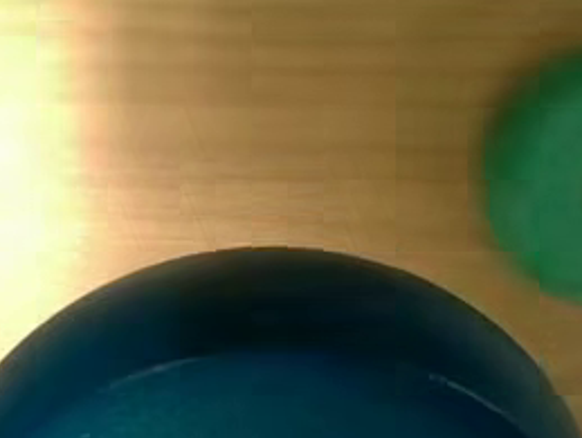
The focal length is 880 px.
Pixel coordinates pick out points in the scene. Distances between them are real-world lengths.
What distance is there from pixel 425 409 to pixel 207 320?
0.019m

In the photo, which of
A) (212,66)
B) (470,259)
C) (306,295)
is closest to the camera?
(306,295)

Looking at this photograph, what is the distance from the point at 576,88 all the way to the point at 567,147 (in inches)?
0.47

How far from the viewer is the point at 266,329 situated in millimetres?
71

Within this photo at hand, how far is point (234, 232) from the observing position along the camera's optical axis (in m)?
0.200

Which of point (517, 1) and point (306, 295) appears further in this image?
point (517, 1)

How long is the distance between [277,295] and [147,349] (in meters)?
0.012

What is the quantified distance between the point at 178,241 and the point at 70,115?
0.037 meters

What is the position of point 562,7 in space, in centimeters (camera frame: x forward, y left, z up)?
(19.1, -5.8, 4.6)

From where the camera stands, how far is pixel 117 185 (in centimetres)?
19.3

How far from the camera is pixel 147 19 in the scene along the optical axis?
0.595ft

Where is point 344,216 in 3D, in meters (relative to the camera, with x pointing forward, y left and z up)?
(0.202, -0.012, 0.001)

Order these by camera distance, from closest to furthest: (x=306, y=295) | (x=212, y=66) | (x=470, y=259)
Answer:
(x=306, y=295)
(x=212, y=66)
(x=470, y=259)

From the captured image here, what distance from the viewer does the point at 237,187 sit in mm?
197

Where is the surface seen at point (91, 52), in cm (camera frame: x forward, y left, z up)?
(18.2, 4.2, 3.5)

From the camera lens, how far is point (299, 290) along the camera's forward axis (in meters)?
0.076

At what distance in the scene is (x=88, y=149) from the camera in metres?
0.190

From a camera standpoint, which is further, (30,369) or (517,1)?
(517,1)

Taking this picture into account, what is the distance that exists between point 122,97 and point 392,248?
0.071 meters

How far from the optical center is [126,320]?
7.5cm

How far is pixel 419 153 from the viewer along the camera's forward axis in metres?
0.199

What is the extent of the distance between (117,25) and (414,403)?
13.1 centimetres
